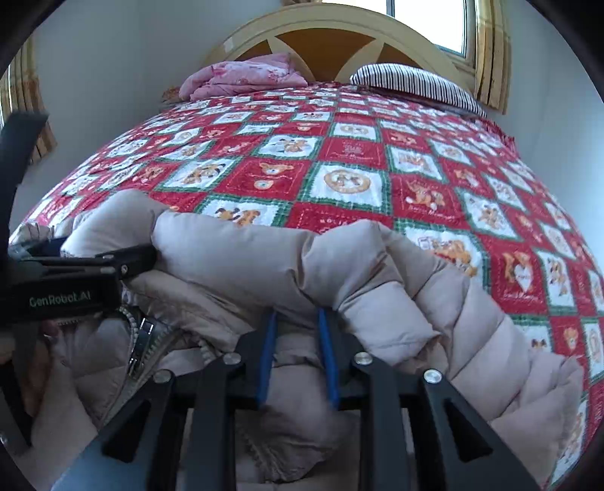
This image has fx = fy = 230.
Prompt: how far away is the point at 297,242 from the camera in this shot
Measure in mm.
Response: Roughly 126 mm from the viewpoint.

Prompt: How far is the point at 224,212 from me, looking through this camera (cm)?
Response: Estimated at 21.4 cm.

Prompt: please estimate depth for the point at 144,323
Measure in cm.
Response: Its depth is about 11.6 cm.

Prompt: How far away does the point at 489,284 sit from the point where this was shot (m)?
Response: The depth is 0.145 m.

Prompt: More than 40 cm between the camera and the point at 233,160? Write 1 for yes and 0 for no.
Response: 0

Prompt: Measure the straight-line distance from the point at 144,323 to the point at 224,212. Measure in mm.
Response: Looks like 131 mm.

